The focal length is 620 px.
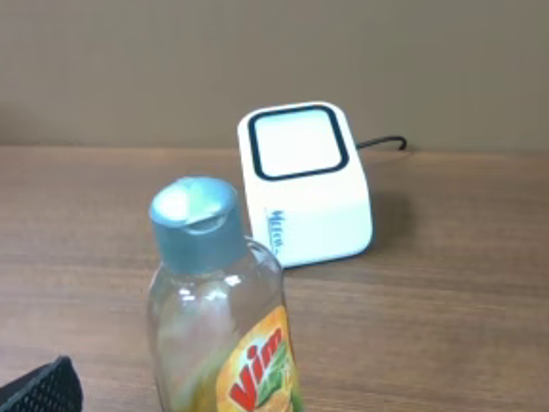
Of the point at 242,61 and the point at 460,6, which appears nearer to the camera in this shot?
the point at 460,6

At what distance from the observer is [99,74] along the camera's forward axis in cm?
71.5

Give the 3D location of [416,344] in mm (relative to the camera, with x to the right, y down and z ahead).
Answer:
(89, 85, 375)

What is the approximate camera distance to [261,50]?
0.633 meters

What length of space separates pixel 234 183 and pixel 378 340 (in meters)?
0.274

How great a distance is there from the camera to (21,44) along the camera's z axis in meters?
0.730

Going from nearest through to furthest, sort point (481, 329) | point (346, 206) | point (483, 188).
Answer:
point (481, 329) → point (346, 206) → point (483, 188)

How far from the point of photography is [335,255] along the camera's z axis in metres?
0.467

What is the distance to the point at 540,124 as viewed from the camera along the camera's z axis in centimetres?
56.8

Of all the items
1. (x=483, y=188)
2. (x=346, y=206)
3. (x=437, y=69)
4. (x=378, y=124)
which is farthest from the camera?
(x=378, y=124)

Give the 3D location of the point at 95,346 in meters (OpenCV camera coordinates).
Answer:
(-0.112, 0.090, 0.430)

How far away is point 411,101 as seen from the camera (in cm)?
60.3

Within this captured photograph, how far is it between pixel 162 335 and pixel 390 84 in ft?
1.394

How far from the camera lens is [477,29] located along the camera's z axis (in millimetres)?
544

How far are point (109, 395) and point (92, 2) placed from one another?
1.454 ft

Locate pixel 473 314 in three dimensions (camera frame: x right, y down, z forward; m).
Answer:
(0.130, 0.071, 0.390)

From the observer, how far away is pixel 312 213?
0.453 metres

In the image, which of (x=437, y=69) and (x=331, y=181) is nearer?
(x=331, y=181)

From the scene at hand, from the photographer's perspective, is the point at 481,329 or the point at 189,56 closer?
the point at 481,329

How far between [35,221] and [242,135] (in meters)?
0.227

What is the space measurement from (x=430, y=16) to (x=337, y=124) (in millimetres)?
153

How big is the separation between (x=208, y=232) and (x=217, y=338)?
0.044 m

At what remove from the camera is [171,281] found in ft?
0.789
